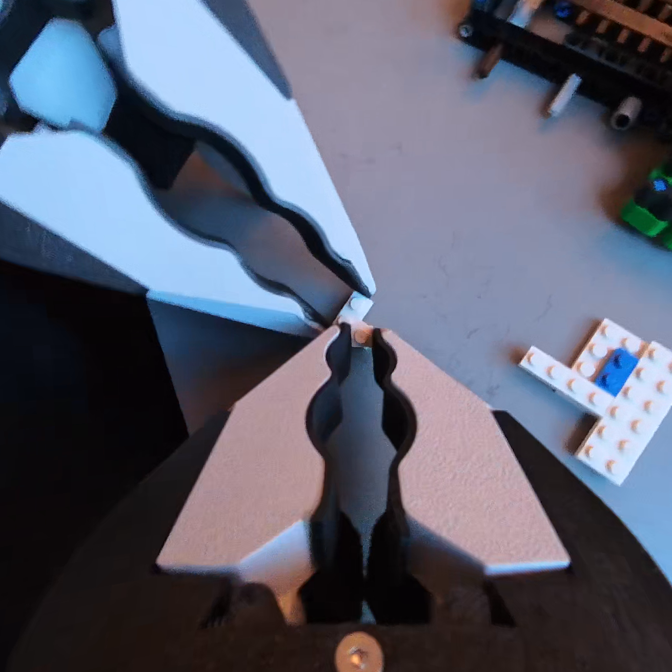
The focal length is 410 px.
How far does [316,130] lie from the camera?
0.18 metres

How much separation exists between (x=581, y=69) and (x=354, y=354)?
0.14 m

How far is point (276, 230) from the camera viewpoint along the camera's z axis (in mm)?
174

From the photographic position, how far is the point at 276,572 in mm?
64

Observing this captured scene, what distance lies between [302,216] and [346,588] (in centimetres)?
12.4

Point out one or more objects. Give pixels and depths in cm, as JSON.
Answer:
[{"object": "blue brick", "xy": [617, 370], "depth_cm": 13.4}, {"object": "flat white plate assembly", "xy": [630, 415], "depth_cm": 12.9}, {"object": "long black technic build", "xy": [620, 21], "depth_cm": 14.9}]

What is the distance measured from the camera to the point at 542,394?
14.2cm

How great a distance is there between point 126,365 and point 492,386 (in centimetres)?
14.3

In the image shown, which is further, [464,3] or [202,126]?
[464,3]

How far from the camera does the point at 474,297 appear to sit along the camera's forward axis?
155 millimetres

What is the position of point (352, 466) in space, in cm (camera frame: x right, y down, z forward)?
(0.7, 4.8, 14.6)

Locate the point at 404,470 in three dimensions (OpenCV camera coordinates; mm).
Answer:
(14, 26, 77)

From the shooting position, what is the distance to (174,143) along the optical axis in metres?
0.14

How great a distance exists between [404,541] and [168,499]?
0.04 m

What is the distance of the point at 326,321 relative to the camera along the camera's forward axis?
0.16 metres

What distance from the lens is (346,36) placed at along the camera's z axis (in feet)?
0.63

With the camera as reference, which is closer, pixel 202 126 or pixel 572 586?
pixel 572 586

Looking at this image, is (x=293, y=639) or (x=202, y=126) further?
(x=202, y=126)
